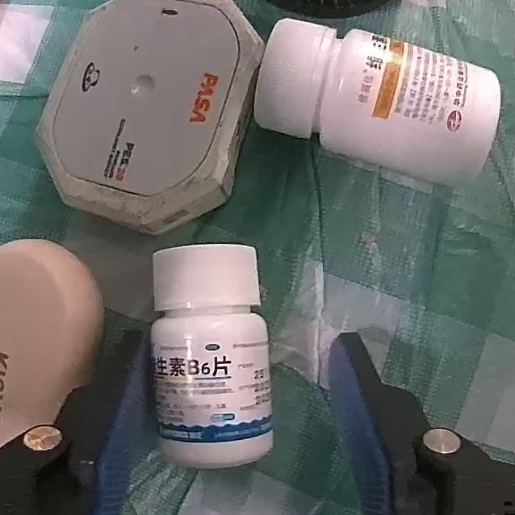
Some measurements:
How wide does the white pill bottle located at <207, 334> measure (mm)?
It measures about 26 mm.
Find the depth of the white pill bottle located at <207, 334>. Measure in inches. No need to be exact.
I'd estimate 4 in.
